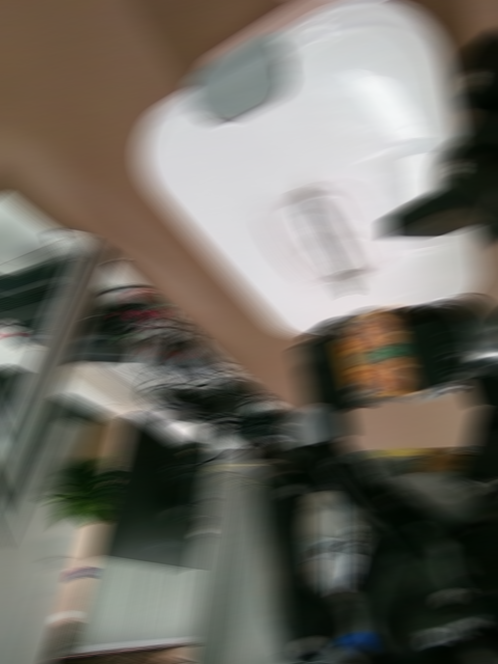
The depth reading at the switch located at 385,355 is 6.4 inches.
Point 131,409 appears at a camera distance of 53.9 inches.
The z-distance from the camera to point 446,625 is 6.5 inches.
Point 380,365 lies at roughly 6.4 inches from the camera.
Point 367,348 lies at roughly 6.5 inches from the camera.
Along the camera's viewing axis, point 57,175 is 21.4 inches out.
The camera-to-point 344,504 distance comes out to 7.2 inches.
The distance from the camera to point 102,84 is 17.0 inches.
